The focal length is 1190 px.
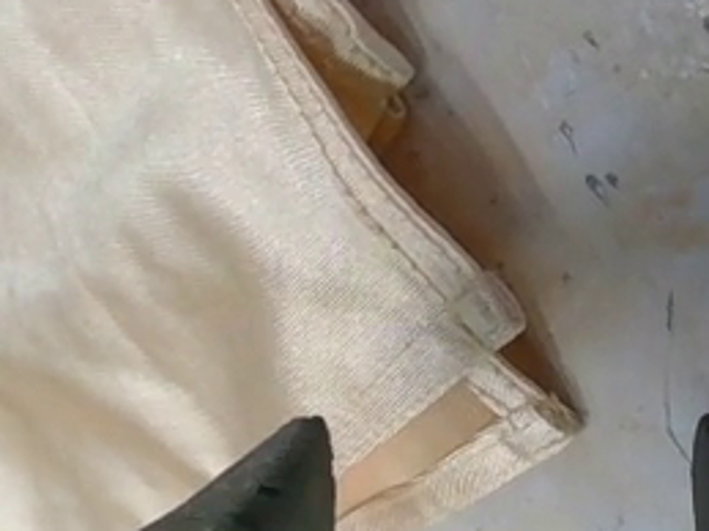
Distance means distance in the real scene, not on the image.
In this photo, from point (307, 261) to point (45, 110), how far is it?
66 millimetres

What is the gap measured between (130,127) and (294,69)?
0.144 feet

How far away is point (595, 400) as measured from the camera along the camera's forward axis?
15.8 centimetres

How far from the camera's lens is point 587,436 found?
0.163m

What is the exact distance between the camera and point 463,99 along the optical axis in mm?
149

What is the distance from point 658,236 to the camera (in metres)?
0.137

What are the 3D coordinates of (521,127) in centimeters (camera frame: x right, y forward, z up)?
(2.1, 14.4, 1.7)

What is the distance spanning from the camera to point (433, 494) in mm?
182

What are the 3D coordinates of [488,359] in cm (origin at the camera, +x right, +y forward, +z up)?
(1.8, 15.7, -1.3)

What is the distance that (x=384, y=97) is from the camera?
0.503ft

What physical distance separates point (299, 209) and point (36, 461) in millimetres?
134

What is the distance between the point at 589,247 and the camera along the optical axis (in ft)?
0.477

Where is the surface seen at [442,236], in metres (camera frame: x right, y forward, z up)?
(0.012, 0.153, 0.004)

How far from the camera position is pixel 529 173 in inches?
5.78

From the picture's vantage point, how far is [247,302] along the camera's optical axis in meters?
0.183

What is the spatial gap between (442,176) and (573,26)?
3.3 cm
